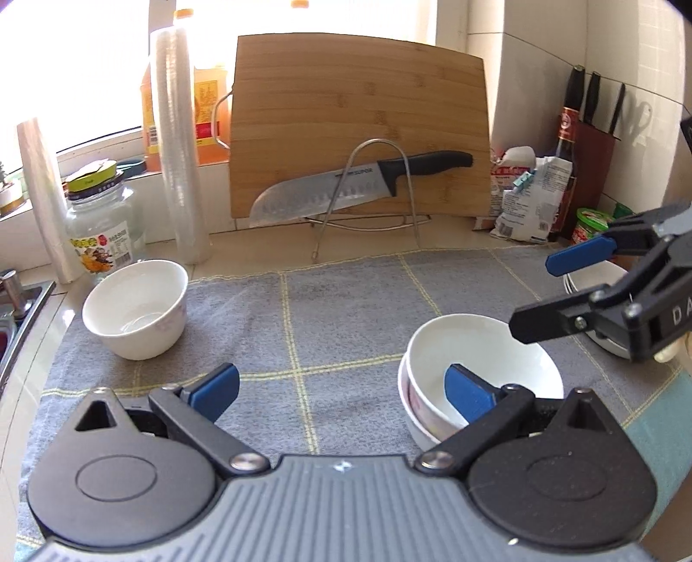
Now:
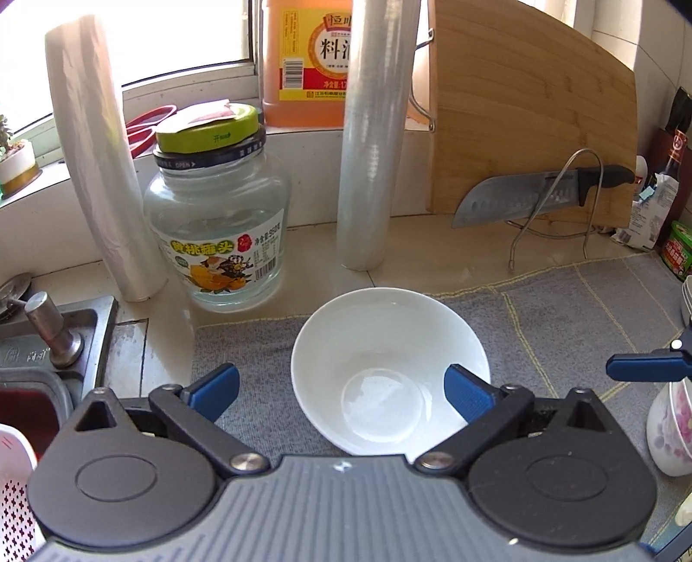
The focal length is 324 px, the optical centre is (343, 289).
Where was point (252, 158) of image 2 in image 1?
[111, 192]
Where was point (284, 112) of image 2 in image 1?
[152, 161]
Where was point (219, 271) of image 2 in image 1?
[94, 258]
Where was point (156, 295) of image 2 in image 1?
[76, 280]
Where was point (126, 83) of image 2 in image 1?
[80, 142]
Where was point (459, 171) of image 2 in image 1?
[250, 184]
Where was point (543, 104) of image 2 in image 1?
[335, 114]
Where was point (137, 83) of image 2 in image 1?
[85, 143]
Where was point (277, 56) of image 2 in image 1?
[145, 124]
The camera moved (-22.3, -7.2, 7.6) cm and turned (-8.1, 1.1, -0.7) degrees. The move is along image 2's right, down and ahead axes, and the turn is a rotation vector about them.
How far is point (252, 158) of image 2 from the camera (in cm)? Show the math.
In image 1: (111, 192)
Lens distortion: too large to triangulate
Estimated depth ≈ 19.9 cm
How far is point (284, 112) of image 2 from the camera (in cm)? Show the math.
In image 1: (152, 161)
Lens distortion: too large to triangulate
Estimated depth ≈ 27.2 cm
